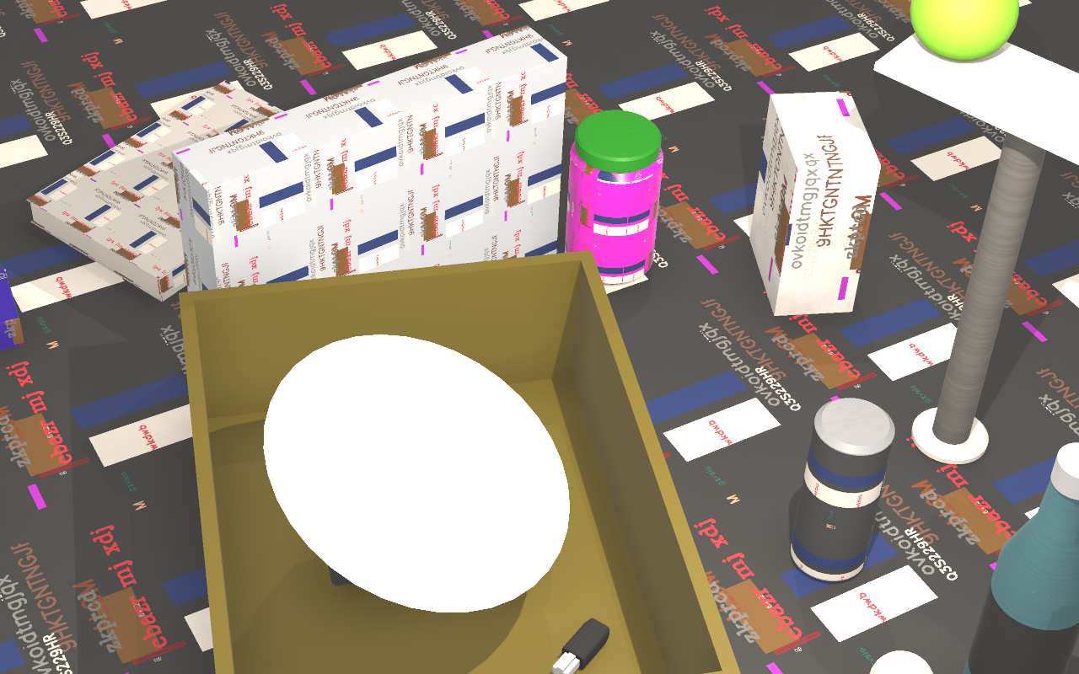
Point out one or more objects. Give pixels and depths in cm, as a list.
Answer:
- jar [614, 193]: 146.4 cm

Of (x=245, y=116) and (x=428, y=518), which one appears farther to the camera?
(x=245, y=116)

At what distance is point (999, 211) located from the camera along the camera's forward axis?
125.6 centimetres

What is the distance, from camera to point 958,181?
1.66 m

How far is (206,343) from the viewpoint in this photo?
1349mm

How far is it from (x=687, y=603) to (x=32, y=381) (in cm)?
56.2

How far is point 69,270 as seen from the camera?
59.94 inches

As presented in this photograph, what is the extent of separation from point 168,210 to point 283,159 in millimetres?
267

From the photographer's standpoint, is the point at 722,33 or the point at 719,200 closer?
the point at 719,200

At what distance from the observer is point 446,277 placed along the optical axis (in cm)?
135.3

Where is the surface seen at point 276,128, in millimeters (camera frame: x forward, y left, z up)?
(1340, 189, 149)

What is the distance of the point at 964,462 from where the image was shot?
139.3 cm

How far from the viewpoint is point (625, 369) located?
1.28 meters

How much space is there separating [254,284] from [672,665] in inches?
16.28

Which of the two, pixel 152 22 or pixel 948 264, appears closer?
pixel 948 264

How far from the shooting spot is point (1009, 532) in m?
1.35

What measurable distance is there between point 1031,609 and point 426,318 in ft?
1.60

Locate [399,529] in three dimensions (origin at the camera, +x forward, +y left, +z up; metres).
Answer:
(1.183, 0.088, -0.122)
